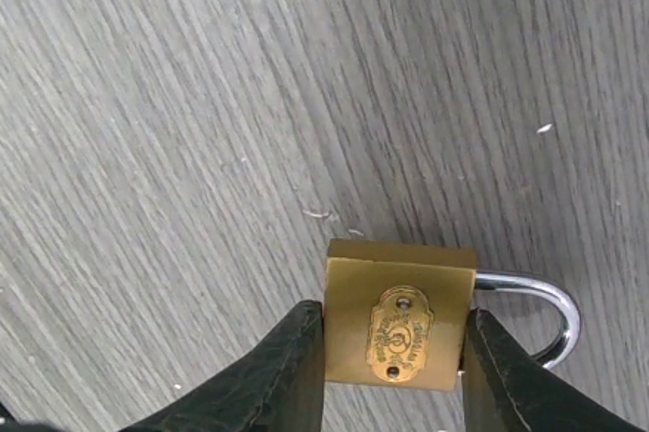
(1) Sideways move to line up with the brass padlock, please.
Solution: right: 0.1 centimetres
